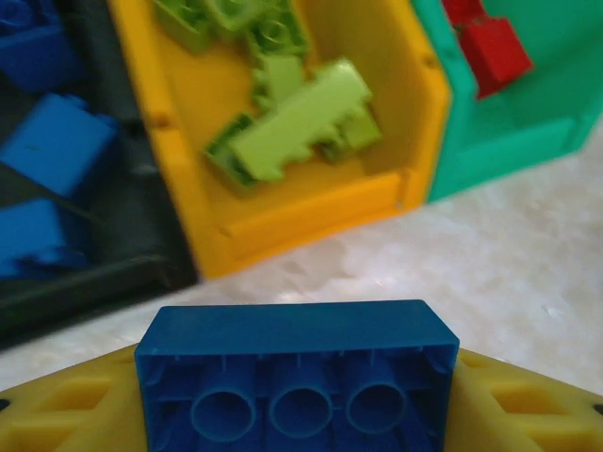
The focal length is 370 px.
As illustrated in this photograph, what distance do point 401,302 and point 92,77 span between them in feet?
0.668

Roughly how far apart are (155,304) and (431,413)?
0.152 metres

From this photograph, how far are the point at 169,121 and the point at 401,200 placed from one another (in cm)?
12.0

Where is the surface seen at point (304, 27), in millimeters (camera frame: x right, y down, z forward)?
(6, -125, 228)

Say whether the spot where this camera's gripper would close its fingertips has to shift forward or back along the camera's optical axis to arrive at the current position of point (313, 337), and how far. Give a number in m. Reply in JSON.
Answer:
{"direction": "back", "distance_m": 0.018}

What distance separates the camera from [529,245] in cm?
24.7

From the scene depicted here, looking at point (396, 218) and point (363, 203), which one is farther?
point (396, 218)

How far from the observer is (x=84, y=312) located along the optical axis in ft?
0.518

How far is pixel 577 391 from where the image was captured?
6.8 cm

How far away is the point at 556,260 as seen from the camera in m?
0.249

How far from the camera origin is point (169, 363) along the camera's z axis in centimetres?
7.7

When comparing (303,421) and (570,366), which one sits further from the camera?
(570,366)

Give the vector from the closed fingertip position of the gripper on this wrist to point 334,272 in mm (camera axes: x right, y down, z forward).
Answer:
(22, -9, 123)

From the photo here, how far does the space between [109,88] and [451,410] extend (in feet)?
0.462

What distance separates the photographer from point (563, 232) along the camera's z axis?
0.255 metres

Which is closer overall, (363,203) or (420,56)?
(420,56)

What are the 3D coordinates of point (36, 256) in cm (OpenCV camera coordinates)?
(-10.1, 1.1, 14.3)

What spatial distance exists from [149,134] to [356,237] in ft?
0.441

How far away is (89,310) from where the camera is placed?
0.520 ft

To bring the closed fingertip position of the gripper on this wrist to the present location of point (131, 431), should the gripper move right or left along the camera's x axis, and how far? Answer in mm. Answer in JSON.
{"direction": "left", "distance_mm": 32}

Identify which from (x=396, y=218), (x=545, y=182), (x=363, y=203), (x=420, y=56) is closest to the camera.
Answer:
(x=420, y=56)

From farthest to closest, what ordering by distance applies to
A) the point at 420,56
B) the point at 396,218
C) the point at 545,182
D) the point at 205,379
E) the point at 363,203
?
1. the point at 545,182
2. the point at 396,218
3. the point at 363,203
4. the point at 420,56
5. the point at 205,379

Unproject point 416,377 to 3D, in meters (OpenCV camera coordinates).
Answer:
(0.026, 0.032, 0.080)

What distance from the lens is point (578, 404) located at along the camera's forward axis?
0.065 meters

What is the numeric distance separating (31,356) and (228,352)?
16.2 centimetres

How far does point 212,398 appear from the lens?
3.07 inches

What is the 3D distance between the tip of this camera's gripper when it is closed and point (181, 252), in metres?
0.081
